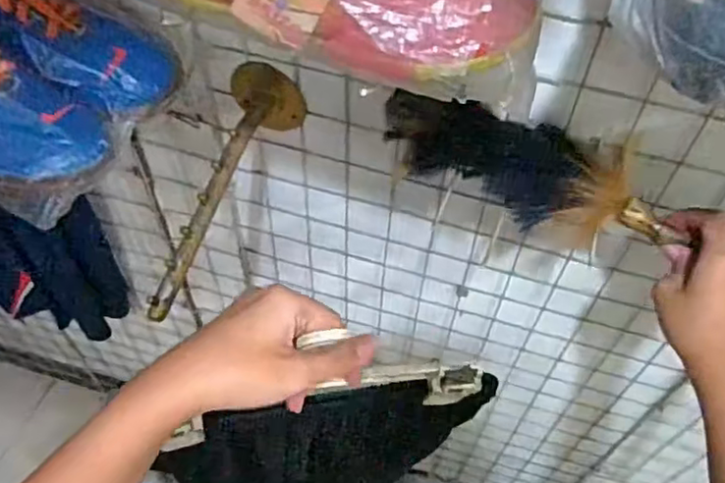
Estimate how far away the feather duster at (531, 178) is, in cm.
51.9
